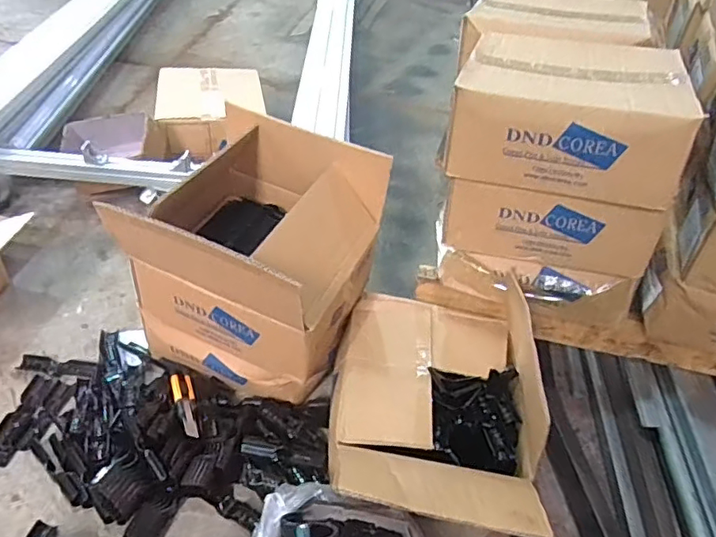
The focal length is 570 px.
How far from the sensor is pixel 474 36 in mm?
979

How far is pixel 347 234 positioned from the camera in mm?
902

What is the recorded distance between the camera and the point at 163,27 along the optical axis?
2.197m

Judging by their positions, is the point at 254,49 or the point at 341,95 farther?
the point at 254,49

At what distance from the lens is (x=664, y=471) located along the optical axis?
3.011ft

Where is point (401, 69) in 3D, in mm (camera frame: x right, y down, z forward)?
(164, -759, 2171)

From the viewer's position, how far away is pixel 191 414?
88.4 cm

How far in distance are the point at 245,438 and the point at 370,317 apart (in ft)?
0.944

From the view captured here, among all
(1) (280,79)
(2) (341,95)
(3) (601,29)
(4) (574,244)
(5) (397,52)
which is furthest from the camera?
(5) (397,52)

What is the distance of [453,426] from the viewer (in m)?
0.842

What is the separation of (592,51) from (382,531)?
0.806 meters

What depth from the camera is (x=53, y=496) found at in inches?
32.82

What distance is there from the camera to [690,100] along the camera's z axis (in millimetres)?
710

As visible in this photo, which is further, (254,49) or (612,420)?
(254,49)

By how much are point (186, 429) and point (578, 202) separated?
0.662 m

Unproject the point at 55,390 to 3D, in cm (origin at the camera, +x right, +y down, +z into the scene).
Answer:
(-51.0, 20.6, 96.4)

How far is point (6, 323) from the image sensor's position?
1071mm

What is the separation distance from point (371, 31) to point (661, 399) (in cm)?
186.9

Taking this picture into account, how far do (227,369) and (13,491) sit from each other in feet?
1.143

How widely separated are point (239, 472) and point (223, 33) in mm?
1825

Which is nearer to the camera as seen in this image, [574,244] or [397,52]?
[574,244]

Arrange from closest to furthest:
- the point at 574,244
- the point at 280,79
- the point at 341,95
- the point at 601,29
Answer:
the point at 574,244 → the point at 601,29 → the point at 341,95 → the point at 280,79

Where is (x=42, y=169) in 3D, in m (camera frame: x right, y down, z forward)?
(-0.703, -0.221, 1.272)
